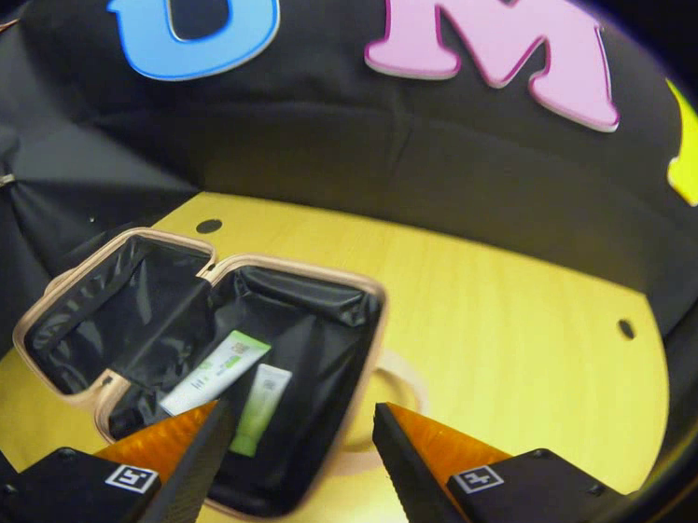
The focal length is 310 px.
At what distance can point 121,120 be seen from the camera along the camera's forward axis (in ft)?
1.221

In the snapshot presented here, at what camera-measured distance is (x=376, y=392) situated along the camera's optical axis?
0.304 metres

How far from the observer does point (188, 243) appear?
0.408 metres

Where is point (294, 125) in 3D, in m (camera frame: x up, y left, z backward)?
(0.239, 0.074, -0.412)

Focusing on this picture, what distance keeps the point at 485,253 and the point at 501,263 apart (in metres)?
0.038

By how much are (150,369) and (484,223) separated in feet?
1.792

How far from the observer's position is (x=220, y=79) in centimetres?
34.6

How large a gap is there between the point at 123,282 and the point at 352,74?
0.472 metres

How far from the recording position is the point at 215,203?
2.134 ft

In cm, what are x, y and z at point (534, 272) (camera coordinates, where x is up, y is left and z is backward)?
(-1.6, -36.1, -49.8)

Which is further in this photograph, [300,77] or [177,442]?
[300,77]

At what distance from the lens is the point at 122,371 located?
8.33 inches

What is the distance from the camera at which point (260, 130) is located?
1.407 ft

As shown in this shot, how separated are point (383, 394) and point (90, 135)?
71.9 cm

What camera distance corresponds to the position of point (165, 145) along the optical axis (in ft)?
1.508

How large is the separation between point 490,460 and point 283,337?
1.012 ft

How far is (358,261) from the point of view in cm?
49.4

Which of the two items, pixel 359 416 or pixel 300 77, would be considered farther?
pixel 300 77

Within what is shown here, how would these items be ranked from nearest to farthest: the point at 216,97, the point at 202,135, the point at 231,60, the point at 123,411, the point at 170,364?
the point at 123,411 → the point at 170,364 → the point at 231,60 → the point at 216,97 → the point at 202,135

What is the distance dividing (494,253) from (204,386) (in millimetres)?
539

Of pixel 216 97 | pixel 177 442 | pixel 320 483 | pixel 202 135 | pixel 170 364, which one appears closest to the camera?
pixel 177 442

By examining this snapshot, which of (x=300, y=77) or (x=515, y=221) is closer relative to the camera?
(x=300, y=77)

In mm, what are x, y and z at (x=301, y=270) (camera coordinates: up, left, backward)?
(-13, 59, -370)
